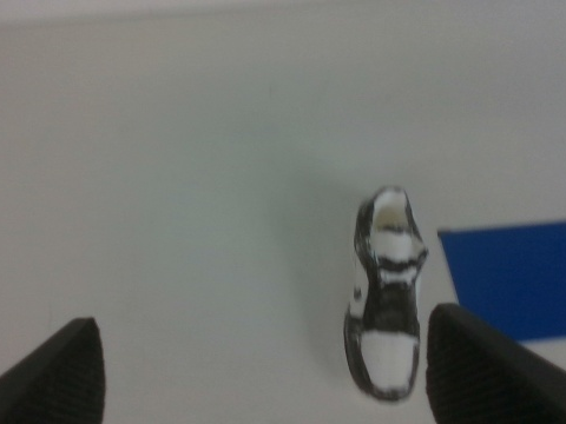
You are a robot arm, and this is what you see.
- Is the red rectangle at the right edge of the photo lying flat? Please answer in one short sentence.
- The rectangle at the right edge is blue rather than red, and it appears to lie flat.
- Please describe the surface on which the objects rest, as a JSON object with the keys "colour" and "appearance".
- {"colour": "light grey", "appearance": "flat and plain"}
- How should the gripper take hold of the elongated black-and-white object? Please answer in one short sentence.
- It should close gently on the two long sides, near the middle.
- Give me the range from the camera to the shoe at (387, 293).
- 36.9 cm
